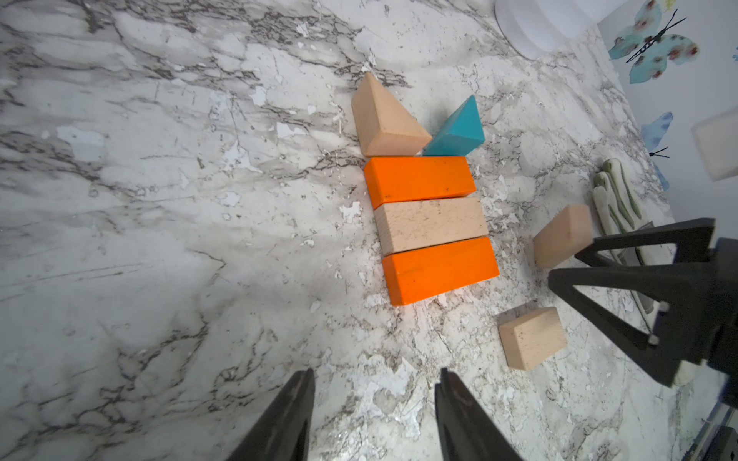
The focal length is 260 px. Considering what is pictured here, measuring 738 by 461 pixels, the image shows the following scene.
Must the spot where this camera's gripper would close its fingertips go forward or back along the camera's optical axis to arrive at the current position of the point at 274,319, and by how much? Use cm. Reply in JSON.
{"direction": "forward", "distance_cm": 3.4}

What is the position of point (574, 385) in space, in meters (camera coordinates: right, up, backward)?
(0.173, -0.122, -0.220)

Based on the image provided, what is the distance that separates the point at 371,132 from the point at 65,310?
160mm

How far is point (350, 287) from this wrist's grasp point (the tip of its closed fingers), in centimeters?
6.1

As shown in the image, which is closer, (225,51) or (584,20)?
(225,51)

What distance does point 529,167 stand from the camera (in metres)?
0.275

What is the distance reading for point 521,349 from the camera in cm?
18.1

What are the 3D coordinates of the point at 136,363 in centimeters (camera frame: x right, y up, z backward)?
(-9.4, -4.9, -10.3)

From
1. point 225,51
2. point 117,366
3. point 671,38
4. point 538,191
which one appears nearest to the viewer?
point 117,366

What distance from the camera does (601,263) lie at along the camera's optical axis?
0.694 ft

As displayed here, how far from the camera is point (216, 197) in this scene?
5.15 inches

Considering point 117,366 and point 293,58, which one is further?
point 293,58

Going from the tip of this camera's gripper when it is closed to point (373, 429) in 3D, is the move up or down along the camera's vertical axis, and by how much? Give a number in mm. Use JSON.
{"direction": "down", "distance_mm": 48}

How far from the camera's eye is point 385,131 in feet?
0.513

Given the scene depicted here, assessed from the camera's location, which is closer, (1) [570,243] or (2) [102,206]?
(2) [102,206]

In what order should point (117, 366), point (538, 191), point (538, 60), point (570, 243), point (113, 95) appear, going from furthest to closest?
point (538, 60) > point (538, 191) > point (570, 243) > point (113, 95) > point (117, 366)

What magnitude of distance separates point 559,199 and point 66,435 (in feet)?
1.270

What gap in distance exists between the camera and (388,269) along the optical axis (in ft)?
0.522

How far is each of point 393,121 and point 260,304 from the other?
0.123 m

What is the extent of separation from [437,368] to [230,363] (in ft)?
0.391

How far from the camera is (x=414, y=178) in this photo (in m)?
0.176

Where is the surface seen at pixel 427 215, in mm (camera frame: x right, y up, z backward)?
(38, 11, -175)

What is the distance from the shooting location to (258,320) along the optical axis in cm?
12.6

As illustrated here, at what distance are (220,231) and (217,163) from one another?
0.035 m

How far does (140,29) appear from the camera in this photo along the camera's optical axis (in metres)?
0.134

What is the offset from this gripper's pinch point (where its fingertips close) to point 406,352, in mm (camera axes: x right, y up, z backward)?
(21, -18, -62)

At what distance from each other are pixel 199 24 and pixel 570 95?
1.508 ft
